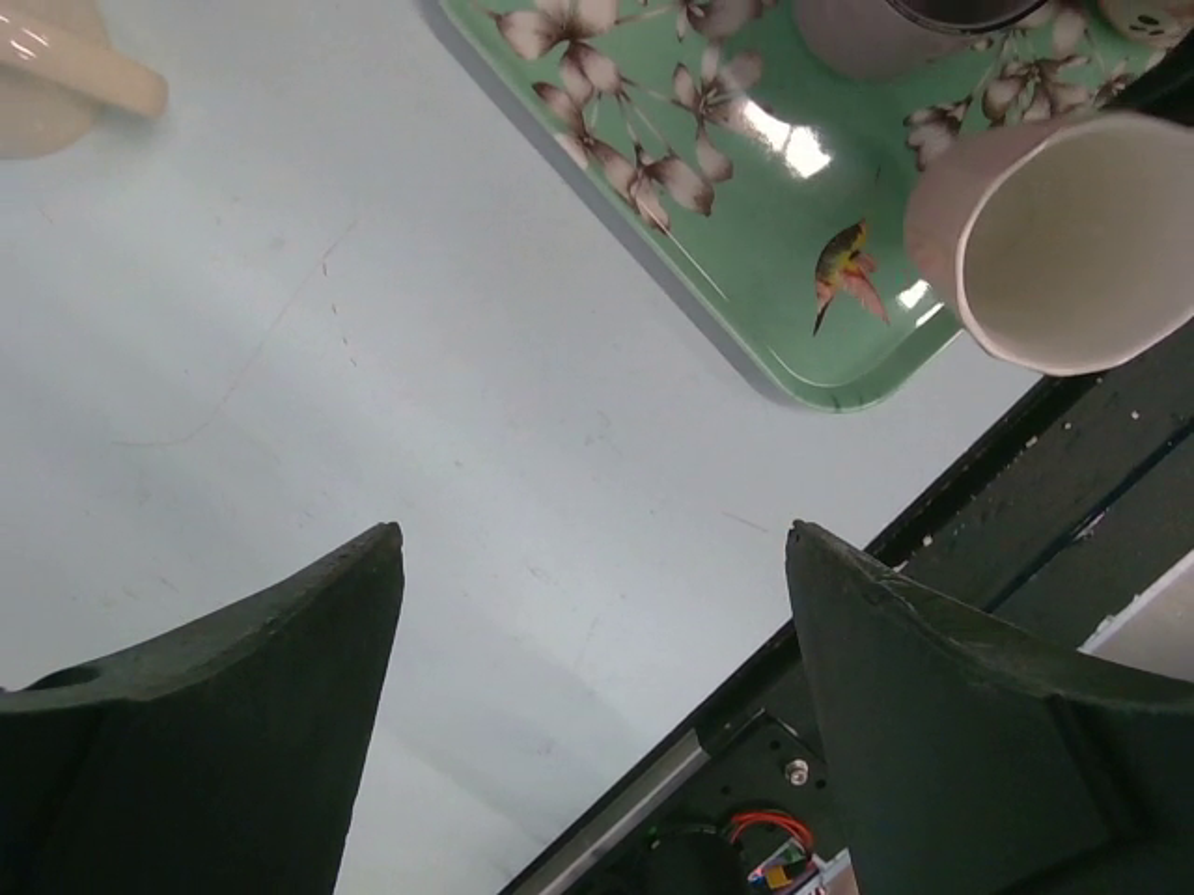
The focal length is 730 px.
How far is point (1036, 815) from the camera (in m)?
0.07
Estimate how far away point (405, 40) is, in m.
0.33
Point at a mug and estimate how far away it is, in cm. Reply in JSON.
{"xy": [1047, 228], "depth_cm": 28.2}
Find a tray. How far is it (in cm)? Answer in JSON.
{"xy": [760, 168], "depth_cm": 34.9}
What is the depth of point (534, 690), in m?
0.41
